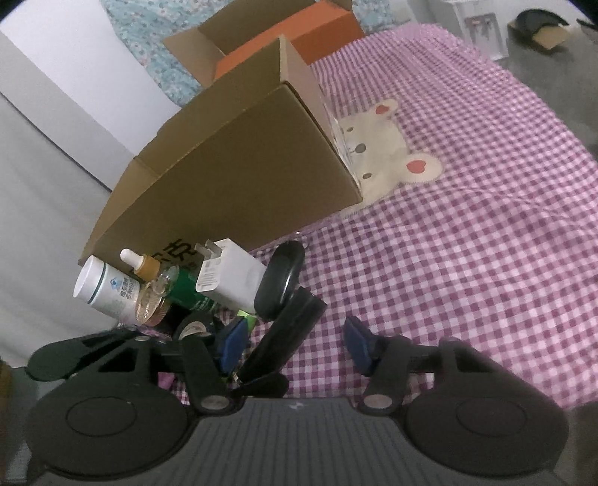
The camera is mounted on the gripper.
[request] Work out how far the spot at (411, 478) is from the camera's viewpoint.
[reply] 3 centimetres.
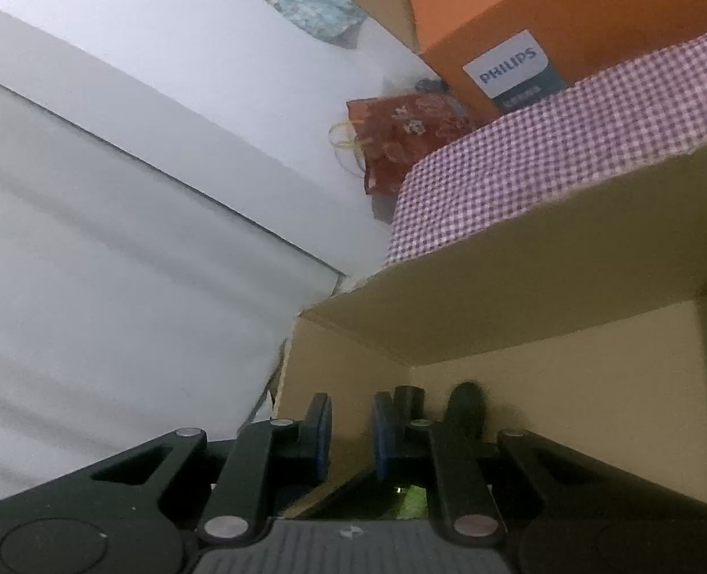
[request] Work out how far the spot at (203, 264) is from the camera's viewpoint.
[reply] 111 centimetres.
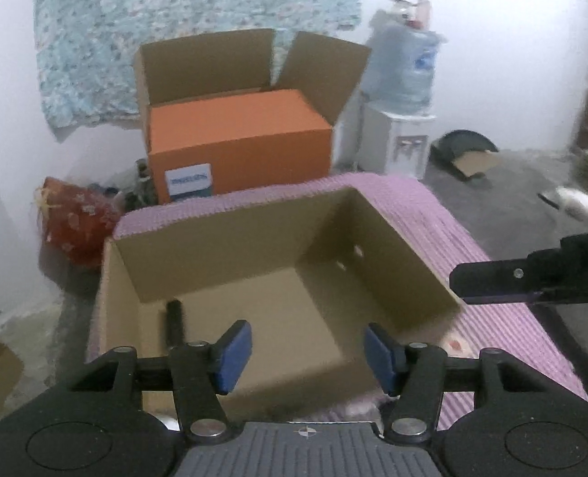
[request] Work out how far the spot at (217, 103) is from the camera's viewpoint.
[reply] 78 centimetres.
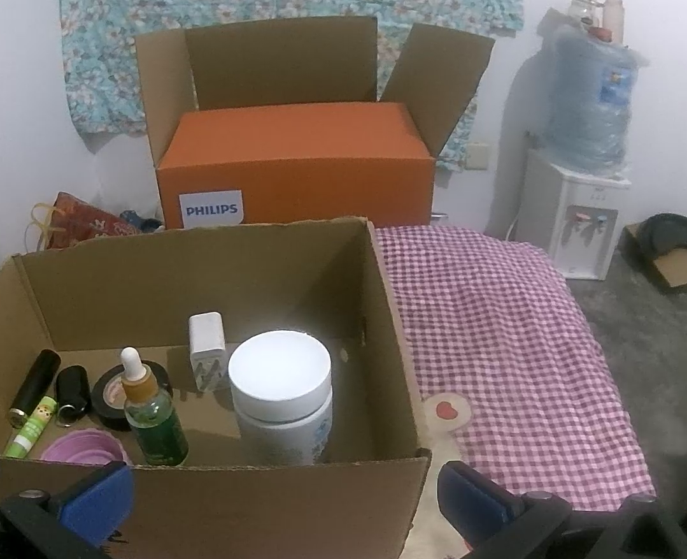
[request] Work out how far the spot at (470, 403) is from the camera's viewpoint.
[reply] 34 centimetres.
